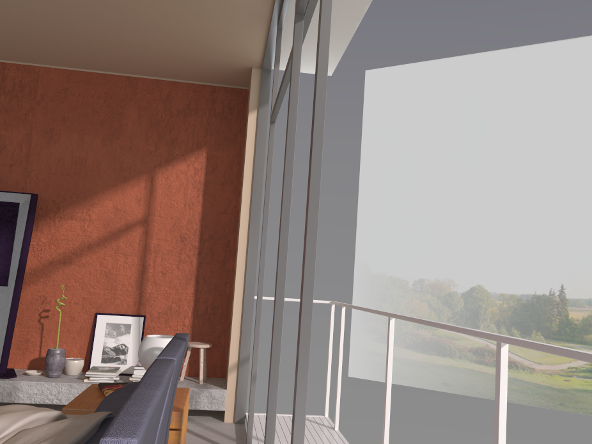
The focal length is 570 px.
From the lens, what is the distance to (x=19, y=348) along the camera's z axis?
17.2 ft

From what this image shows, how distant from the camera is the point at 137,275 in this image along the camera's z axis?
5442 mm

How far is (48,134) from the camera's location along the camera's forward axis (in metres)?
5.46

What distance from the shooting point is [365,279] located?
2281 centimetres

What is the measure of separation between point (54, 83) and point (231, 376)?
328cm

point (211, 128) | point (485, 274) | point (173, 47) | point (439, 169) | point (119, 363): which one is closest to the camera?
point (173, 47)

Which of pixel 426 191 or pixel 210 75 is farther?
pixel 426 191

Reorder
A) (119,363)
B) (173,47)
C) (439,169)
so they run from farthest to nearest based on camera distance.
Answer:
(439,169), (119,363), (173,47)

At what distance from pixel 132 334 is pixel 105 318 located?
0.97 ft

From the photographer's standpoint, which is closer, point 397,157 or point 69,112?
point 69,112

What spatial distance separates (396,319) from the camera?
21905 mm

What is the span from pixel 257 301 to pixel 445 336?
18147 mm

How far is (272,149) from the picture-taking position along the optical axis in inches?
162

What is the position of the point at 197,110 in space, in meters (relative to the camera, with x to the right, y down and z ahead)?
(-0.99, -1.12, 5.67)

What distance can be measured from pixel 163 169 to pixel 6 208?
1.43 m

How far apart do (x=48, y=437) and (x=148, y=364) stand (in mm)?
1343

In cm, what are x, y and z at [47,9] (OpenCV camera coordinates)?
(-189, -161, 433)

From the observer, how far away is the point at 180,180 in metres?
5.59

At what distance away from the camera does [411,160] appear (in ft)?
73.5

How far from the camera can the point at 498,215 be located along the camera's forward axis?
2034 cm

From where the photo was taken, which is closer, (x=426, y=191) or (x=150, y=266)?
(x=150, y=266)

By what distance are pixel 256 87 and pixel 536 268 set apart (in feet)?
55.5

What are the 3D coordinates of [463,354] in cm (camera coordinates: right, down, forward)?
(603, 478, 2039)
